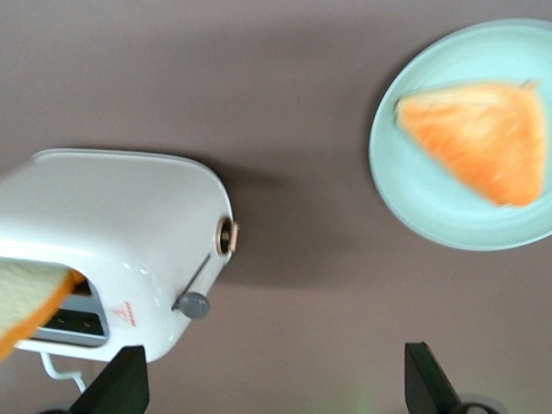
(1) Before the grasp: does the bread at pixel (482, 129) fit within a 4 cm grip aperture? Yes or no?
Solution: no
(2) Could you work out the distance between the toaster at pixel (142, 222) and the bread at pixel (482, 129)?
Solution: 27.2 cm
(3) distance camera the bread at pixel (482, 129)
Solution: 33.4 cm
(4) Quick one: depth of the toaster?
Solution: 33.9 cm
